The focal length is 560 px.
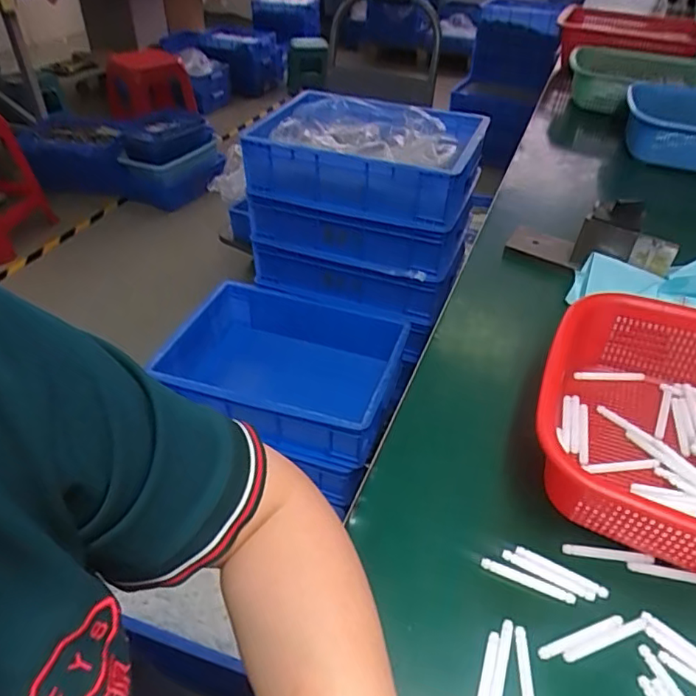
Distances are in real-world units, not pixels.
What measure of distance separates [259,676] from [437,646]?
11.1 cm

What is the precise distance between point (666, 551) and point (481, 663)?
0.14 meters

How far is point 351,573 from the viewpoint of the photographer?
304mm

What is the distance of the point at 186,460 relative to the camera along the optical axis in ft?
0.93

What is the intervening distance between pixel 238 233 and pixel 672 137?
50.35 inches

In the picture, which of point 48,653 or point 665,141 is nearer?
point 48,653

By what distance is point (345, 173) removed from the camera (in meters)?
0.98

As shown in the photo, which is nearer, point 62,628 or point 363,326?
point 62,628

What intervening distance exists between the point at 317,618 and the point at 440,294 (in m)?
0.83

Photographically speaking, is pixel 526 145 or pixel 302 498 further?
pixel 526 145

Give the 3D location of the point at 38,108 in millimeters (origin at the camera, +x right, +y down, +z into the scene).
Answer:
(-1309, -1016, 2352)

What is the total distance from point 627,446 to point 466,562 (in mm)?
166

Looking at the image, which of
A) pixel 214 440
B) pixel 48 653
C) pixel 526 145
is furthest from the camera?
pixel 526 145

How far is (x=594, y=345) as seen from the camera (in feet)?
1.56

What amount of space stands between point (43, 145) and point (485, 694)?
258.8 centimetres

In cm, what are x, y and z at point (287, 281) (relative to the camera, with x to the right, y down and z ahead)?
(-12.4, -13.8, 114.6)

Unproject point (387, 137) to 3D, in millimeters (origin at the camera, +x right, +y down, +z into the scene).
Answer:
(79, -420, 1109)

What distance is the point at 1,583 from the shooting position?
0.628 ft

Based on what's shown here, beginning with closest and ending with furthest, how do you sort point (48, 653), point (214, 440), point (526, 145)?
1. point (48, 653)
2. point (214, 440)
3. point (526, 145)

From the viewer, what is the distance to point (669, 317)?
0.45 meters

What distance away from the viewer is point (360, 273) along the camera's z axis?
107.7 cm

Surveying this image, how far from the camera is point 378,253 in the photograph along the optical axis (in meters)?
1.04

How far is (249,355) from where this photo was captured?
3.928 feet
